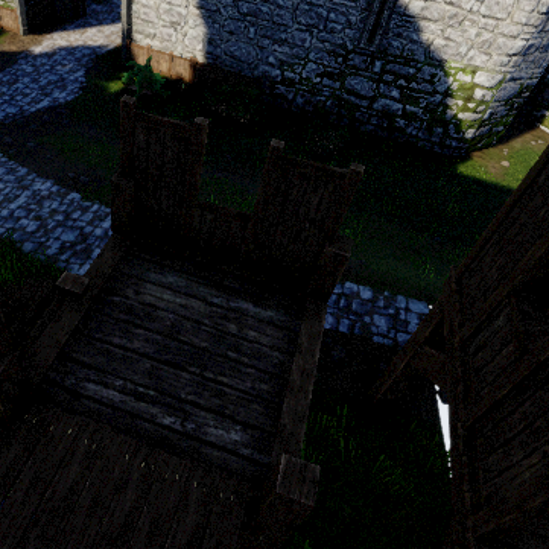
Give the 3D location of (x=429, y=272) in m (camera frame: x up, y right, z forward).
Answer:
(0.14, 4.09, 13.71)

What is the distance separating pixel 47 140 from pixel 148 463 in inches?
532

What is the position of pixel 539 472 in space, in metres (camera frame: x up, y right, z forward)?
(-1.37, 1.85, 3.88)

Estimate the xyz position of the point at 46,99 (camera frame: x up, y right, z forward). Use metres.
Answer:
(6.67, -8.71, 17.06)

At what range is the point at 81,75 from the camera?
18.6 metres

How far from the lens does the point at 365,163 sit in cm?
1868

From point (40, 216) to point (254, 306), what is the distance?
27.2ft

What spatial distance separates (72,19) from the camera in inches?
844

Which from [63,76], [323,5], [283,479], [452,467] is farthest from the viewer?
[63,76]

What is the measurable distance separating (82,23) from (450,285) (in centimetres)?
2254

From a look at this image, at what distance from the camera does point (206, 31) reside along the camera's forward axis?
1830 cm

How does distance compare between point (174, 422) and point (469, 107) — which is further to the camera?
point (469, 107)

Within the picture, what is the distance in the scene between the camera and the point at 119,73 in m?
19.3

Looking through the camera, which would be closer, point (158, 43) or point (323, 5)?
point (323, 5)

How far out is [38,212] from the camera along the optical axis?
1244 centimetres

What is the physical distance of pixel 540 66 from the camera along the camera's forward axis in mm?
18509

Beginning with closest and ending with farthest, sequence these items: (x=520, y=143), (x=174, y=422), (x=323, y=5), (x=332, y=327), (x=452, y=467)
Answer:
1. (x=452, y=467)
2. (x=174, y=422)
3. (x=332, y=327)
4. (x=323, y=5)
5. (x=520, y=143)

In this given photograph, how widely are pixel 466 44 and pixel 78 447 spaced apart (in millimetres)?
17767

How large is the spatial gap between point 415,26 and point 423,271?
9283mm

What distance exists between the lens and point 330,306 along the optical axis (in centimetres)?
1068

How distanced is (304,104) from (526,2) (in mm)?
8212

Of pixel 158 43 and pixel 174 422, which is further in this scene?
pixel 158 43

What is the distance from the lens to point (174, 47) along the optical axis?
19020mm
